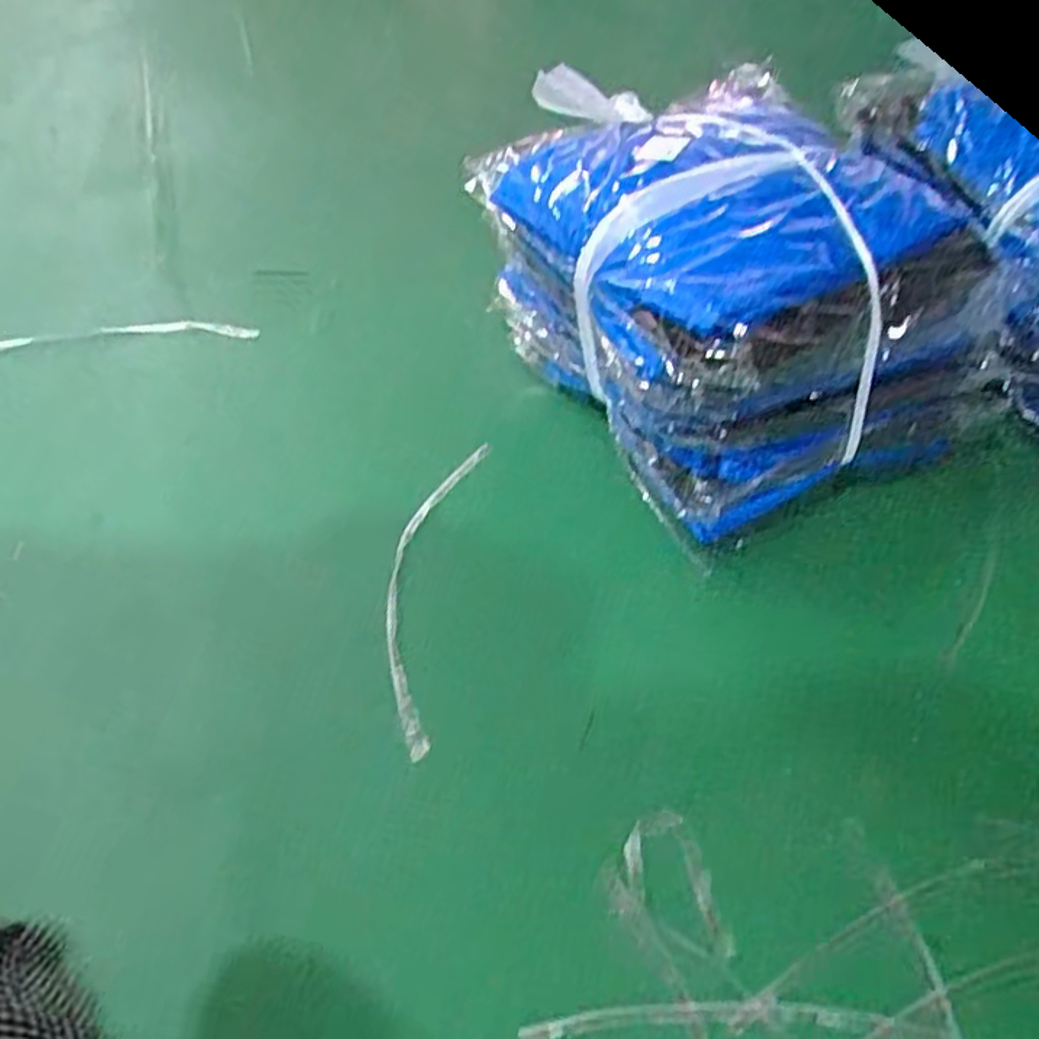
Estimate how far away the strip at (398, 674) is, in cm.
61.8
